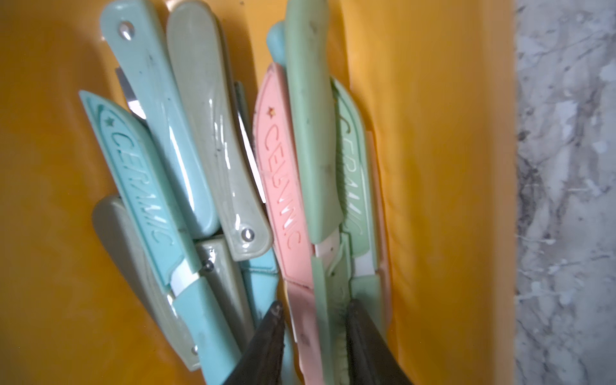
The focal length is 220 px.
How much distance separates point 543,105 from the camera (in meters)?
0.103

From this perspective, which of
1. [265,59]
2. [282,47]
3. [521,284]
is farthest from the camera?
[521,284]

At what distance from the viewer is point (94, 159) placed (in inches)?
4.01

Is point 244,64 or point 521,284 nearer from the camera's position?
point 244,64

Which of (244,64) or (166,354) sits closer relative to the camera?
(244,64)

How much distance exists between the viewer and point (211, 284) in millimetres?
102

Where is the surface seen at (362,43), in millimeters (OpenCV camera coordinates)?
(23, -61, 96)

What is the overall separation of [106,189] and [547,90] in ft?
0.711

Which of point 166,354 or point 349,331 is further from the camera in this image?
point 166,354

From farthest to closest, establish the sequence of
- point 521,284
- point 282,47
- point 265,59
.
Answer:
point 521,284 > point 265,59 > point 282,47

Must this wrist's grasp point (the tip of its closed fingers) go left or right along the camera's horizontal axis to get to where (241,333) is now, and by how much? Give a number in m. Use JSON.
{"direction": "left", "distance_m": 0.034}

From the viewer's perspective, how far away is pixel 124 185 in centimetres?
9.6

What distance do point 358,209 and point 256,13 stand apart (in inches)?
3.66

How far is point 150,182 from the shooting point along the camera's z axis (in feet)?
0.311

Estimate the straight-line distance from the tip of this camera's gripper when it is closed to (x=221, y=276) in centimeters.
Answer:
4.4

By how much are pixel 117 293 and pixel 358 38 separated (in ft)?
0.530

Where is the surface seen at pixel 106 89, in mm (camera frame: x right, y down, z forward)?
(-96, -45, 102)

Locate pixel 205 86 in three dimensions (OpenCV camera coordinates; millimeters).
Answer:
(-42, -39, 87)

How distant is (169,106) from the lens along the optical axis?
9.2 centimetres

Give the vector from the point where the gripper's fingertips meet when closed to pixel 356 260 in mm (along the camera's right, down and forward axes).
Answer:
(21, -22, 2)

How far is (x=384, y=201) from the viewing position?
0.105 m

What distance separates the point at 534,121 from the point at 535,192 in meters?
0.034

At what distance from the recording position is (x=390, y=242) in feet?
0.353

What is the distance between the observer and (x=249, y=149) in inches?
3.64

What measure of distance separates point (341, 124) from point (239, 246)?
0.066 metres

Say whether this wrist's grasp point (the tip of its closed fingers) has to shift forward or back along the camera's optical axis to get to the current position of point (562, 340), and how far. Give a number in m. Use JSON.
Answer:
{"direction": "forward", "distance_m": 0.033}

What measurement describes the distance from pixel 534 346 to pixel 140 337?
0.225 meters
